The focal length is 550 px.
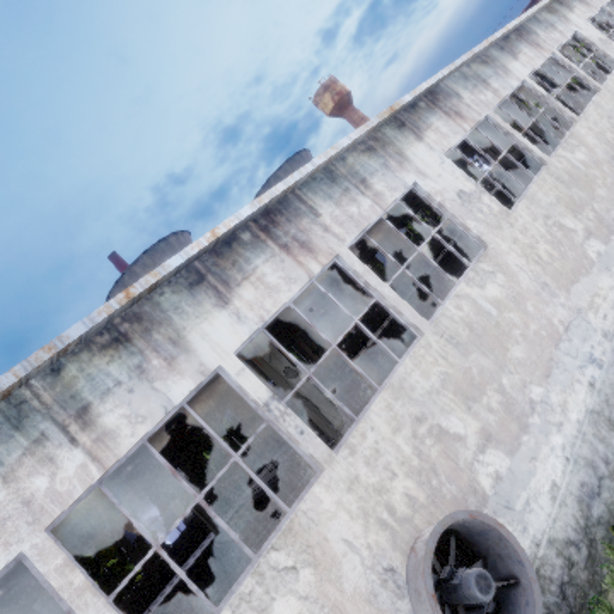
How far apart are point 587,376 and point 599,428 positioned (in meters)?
1.34

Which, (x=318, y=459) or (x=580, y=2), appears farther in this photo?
(x=580, y=2)

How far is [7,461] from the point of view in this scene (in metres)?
7.93

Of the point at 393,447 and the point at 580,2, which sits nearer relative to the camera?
the point at 393,447

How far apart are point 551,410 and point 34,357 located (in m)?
10.8

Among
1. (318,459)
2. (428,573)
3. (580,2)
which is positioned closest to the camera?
(428,573)

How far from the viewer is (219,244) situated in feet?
37.2

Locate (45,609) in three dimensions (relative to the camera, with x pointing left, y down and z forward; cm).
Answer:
(3434, 3901, 7295)

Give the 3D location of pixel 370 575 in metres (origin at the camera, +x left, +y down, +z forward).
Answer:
(-1.00, 4.32, 9.41)

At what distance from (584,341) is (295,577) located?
32.1ft

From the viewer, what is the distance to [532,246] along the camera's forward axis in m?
15.8

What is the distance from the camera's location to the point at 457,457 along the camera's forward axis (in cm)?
1122

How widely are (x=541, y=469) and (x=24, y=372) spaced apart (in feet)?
33.2

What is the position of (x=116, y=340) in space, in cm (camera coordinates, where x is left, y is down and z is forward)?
(335, 55, 945)

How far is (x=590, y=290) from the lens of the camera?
51.9 ft

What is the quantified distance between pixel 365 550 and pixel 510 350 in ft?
20.2

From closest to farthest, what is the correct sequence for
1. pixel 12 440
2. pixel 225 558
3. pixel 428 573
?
pixel 12 440
pixel 428 573
pixel 225 558

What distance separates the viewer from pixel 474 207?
51.2 feet

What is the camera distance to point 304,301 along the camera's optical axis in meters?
34.9

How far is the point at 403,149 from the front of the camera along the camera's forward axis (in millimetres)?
15646

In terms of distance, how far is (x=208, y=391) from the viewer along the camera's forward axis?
29.4 meters

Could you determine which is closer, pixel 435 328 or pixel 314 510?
pixel 314 510

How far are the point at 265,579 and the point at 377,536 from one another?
214 centimetres
